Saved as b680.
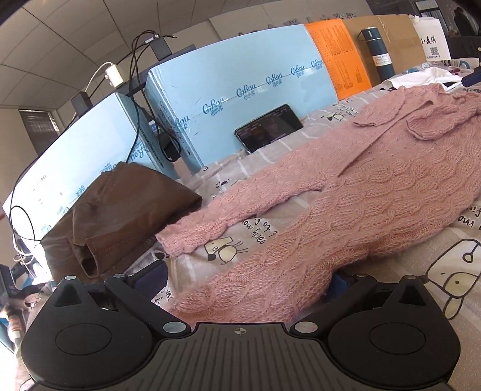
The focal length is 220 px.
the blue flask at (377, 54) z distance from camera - 51.7 centimetres
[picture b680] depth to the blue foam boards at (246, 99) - 46.1 centimetres
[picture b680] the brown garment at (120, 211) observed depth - 30.7 centimetres
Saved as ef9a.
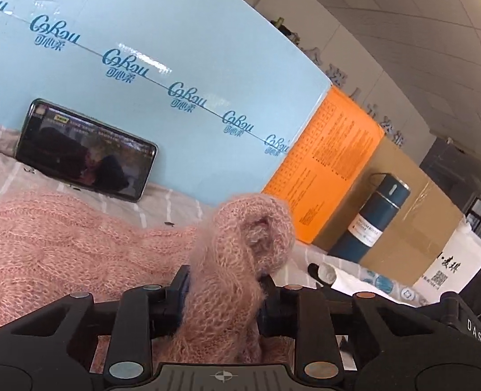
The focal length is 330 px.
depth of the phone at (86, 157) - 33.0 centimetres
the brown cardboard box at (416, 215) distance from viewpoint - 73.8 centimetres
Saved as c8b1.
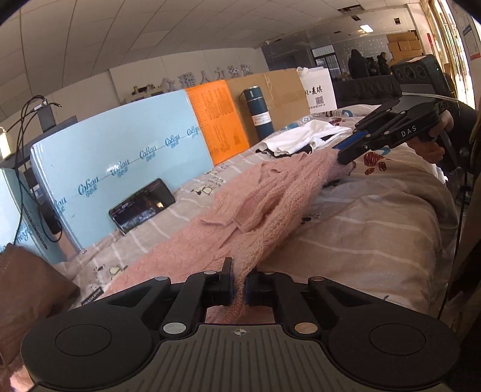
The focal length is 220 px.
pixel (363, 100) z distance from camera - 165.9 centimetres
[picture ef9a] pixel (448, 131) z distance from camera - 504.9 centimetres
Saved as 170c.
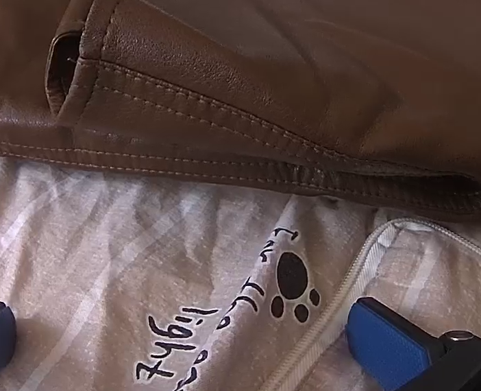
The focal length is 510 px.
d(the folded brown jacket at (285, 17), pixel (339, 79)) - 4.0 centimetres
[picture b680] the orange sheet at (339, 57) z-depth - 57.1 centimetres
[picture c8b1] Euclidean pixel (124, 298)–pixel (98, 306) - 1.3 centimetres
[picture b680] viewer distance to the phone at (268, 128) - 47.7 centimetres
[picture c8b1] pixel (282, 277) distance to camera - 9.9 centimetres
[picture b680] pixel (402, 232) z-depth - 12.0 centimetres
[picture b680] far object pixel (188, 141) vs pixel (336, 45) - pixel (336, 45)
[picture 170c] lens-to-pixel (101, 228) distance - 16.7 centimetres
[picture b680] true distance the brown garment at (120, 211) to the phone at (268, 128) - 34.8 centimetres
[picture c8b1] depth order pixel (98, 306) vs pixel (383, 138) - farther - pixel (383, 138)
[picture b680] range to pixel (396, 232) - 12.2 centimetres
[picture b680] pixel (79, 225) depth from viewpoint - 27.5 centimetres
